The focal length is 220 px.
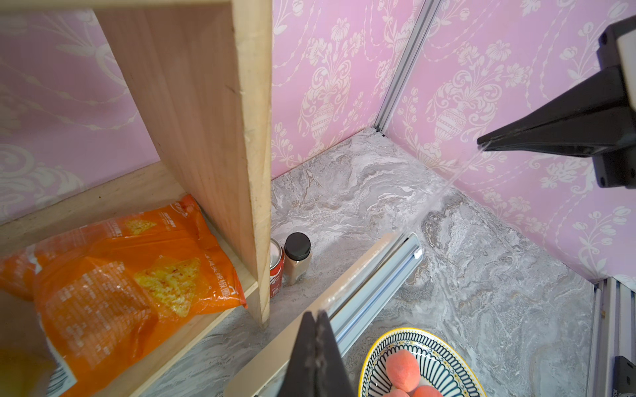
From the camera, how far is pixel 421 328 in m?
0.417

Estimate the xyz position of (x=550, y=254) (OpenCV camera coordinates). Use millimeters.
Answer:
(607, 145, 576)

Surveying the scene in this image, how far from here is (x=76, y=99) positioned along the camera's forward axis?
0.249m

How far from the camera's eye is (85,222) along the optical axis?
220mm

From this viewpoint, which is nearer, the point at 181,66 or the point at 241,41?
the point at 241,41

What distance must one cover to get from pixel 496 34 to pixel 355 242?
22.70 inches

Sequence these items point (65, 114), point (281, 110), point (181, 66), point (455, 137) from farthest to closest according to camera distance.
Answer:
point (455, 137) → point (281, 110) → point (65, 114) → point (181, 66)

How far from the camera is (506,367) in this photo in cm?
40.1

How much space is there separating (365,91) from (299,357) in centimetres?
69.5

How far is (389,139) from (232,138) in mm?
832

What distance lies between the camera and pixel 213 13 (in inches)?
2.70

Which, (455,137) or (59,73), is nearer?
(59,73)

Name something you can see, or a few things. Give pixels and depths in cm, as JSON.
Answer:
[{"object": "orange snack bag", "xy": [131, 275], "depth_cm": 14.4}]

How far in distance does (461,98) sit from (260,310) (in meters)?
0.725

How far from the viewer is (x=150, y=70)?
0.455 ft

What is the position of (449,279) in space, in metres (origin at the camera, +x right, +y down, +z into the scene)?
(0.294, 0.173, 0.489)

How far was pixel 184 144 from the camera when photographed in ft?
0.543

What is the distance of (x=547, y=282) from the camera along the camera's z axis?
1.720 ft
